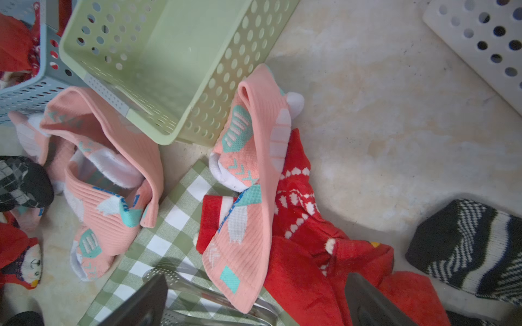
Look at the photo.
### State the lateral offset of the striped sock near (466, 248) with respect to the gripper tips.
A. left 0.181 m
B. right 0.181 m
B

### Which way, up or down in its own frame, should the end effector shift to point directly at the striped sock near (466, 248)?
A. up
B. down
B

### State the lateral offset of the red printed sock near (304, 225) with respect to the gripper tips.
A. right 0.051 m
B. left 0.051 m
A

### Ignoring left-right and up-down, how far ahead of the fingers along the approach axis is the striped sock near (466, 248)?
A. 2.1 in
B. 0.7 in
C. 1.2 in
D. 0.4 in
A

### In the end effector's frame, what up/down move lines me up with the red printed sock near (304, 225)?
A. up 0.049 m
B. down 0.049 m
B

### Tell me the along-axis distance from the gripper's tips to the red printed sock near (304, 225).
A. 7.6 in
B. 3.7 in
B

